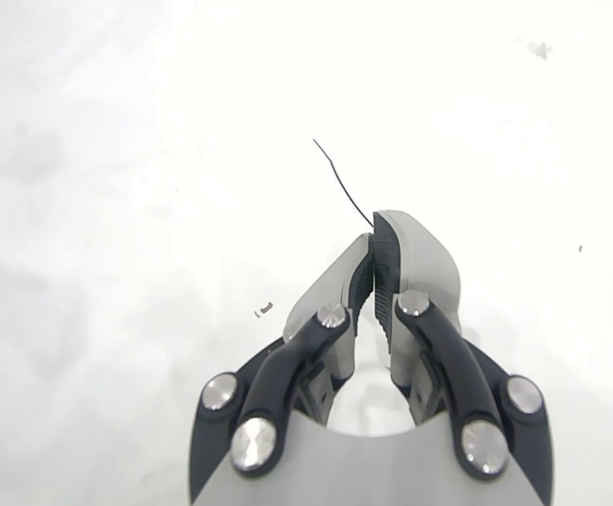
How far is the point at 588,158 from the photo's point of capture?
0.394 ft

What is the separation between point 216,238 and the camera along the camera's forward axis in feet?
0.68

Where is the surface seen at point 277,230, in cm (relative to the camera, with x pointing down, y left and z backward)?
(-1.5, 1.4, -18.9)

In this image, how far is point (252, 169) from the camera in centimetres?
19.9

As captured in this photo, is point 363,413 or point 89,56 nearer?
point 363,413

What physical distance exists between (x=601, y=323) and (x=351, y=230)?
0.424 ft

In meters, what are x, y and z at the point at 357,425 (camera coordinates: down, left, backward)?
(0.088, -0.028, -0.163)

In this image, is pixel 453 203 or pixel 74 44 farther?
pixel 74 44

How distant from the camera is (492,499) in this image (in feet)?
0.16

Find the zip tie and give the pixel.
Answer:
(336, 173)

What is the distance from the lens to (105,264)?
0.787 feet

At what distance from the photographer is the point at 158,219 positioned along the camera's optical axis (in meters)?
0.23

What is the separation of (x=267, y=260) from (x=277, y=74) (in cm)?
12.0

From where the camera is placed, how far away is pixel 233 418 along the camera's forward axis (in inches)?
2.97

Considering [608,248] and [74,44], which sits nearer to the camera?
[608,248]

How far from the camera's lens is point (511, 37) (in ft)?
0.45

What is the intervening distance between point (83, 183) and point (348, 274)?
0.23 metres

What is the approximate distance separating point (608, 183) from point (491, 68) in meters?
0.09
